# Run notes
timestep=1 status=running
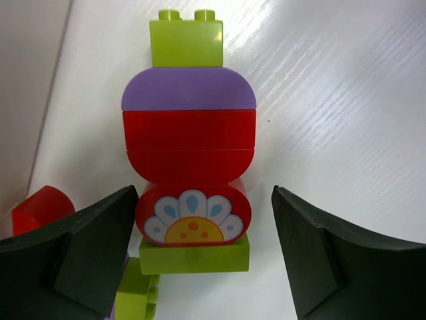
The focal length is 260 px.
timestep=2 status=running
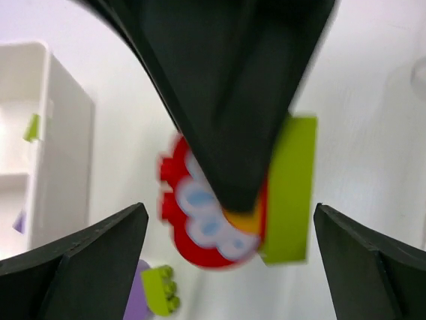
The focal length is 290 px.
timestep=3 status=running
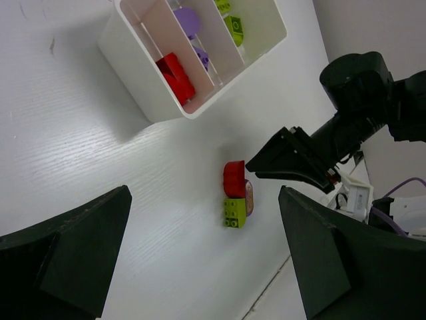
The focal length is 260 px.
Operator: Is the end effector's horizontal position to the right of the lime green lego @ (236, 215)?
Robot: No
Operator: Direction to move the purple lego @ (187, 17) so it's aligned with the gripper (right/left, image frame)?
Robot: right
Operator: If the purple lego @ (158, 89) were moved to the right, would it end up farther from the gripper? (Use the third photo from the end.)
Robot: No
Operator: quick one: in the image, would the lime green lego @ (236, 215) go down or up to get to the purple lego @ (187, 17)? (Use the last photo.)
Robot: up
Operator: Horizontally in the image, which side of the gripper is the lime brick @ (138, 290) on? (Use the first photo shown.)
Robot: left
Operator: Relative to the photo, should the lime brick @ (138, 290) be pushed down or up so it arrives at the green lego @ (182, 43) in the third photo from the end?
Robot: up
